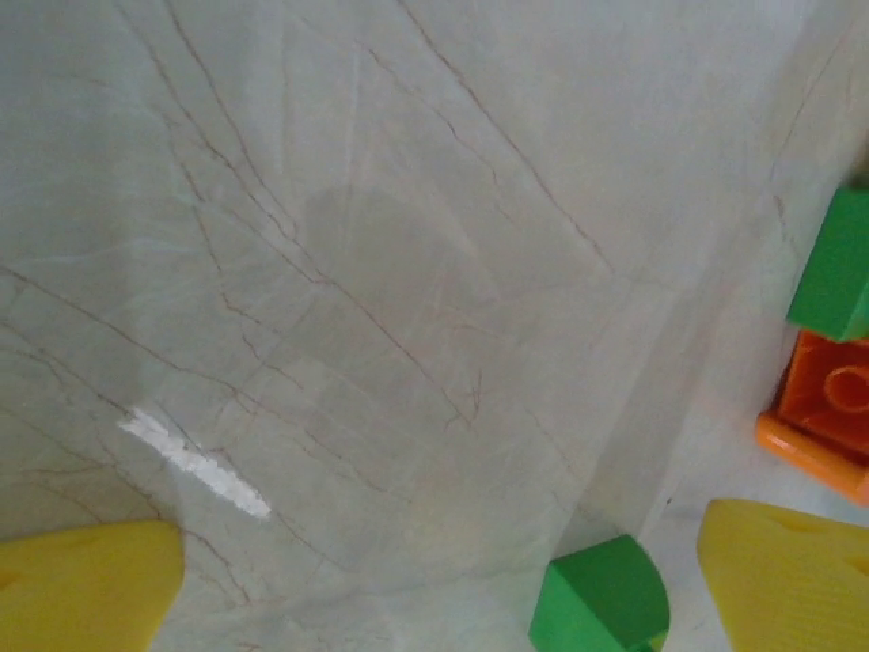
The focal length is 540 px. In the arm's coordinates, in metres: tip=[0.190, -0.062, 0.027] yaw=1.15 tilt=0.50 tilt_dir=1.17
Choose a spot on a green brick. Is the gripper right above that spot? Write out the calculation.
Green brick: pixel (831, 299)
Spot straight below the gripper: (389, 471)
Offset right in the picture: about 0.127 m
Offset up in the picture: about 0.015 m
Picture right, in the arm's axes = (cos(yaw), sin(yaw)) = (cos(1.15), sin(1.15)) = (0.408, 0.913)
Picture up, in the arm's axes = (-sin(yaw), cos(yaw)) = (-0.913, 0.408)
Move = offset right * picture right + offset up * picture up = 0.127 * (0.408, 0.913) + 0.015 * (-0.913, 0.408) = (0.038, 0.122) m
Target = tip + move = (0.190, -0.062) + (0.038, 0.122) = (0.228, 0.060) m
Distance to move = sqrt(0.038^2 + 0.122^2) = 0.128 m
Lined up (within 0.02 m)? 0.128 >= 0.02, so no
